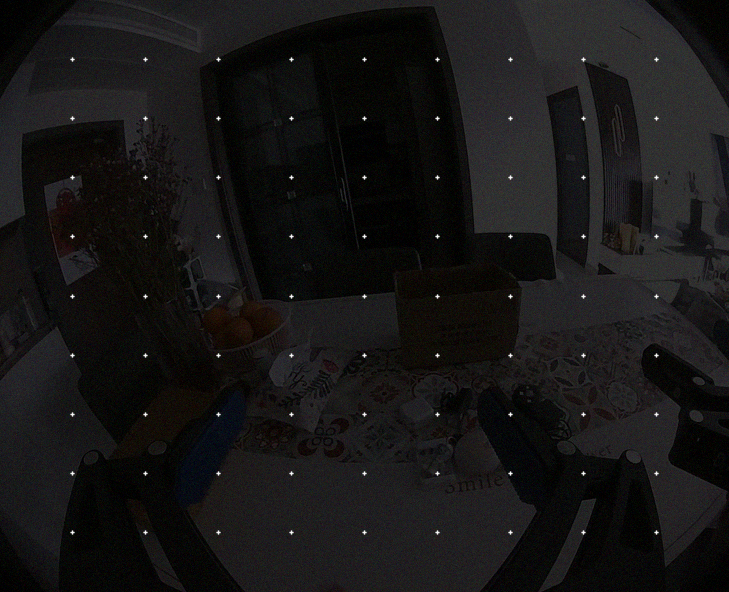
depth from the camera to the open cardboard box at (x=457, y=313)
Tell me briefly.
Roughly 0.473 m.
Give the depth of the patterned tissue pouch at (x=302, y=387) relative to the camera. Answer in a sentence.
It's 0.457 m away.
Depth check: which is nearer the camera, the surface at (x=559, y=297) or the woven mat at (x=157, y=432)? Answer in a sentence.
That would be the woven mat at (x=157, y=432).
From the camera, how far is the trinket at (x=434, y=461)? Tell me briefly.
Looks like 0.328 m.
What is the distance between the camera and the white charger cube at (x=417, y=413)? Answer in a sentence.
The camera is 0.408 m from the white charger cube at (x=417, y=413).
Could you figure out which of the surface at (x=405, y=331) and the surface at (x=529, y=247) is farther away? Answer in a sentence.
The surface at (x=529, y=247) is farther.
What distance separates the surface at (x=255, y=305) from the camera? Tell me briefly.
Looks like 0.663 m.
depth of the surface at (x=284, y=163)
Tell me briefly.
1.583 m.
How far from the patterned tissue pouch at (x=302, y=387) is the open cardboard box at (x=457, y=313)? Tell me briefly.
Best guess: 0.296 m.
